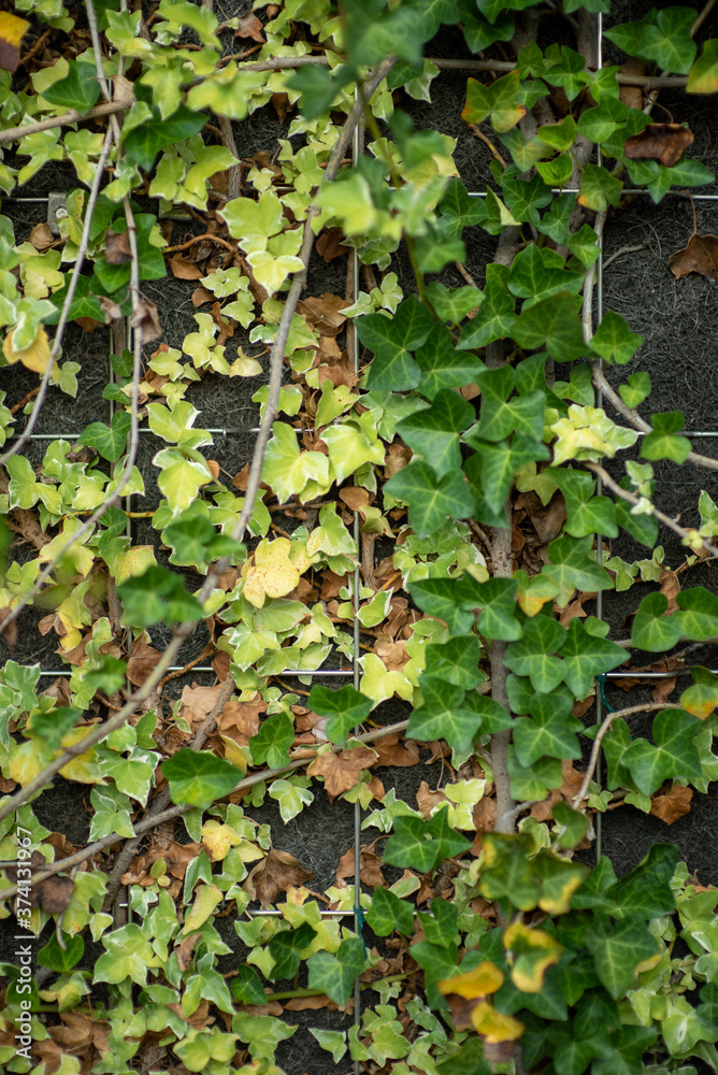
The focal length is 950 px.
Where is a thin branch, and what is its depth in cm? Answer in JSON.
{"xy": [166, 794], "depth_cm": 62.5}
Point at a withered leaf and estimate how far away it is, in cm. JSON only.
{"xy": [660, 143], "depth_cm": 58.8}
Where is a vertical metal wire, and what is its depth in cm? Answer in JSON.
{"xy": [601, 399], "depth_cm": 63.2}
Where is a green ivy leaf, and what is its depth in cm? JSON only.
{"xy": [395, 344], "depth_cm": 58.3}
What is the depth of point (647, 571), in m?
0.627
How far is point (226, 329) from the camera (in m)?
0.624
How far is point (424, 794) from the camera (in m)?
0.620
